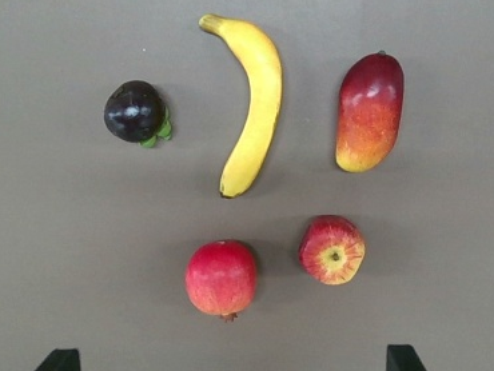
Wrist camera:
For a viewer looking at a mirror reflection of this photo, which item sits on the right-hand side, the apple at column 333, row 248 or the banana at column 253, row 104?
The banana.

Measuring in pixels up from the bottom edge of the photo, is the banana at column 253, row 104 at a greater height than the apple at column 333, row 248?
Yes.

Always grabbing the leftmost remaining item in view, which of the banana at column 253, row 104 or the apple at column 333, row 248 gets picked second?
The apple.

